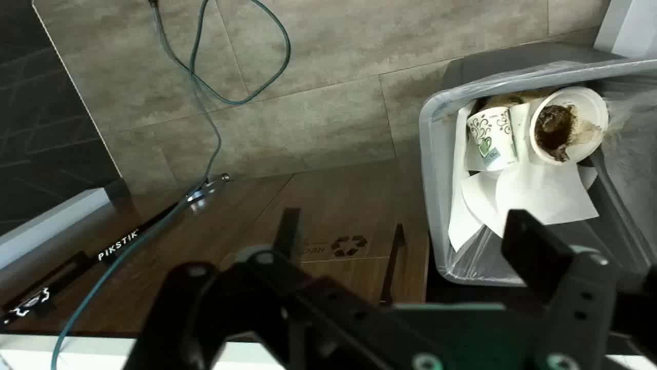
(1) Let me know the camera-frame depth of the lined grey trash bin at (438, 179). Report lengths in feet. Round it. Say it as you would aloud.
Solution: two feet
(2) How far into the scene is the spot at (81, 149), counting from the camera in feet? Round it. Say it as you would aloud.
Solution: five feet
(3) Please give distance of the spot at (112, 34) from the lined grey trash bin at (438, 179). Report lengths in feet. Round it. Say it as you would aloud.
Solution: four feet
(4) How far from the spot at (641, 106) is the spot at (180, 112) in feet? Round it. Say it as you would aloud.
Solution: four feet
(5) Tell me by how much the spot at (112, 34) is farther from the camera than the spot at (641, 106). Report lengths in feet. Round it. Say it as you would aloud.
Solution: two feet
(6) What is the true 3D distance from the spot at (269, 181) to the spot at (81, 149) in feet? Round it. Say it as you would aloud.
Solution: three feet
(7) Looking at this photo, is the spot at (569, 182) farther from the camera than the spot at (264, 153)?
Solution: no
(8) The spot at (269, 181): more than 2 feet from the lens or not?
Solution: yes
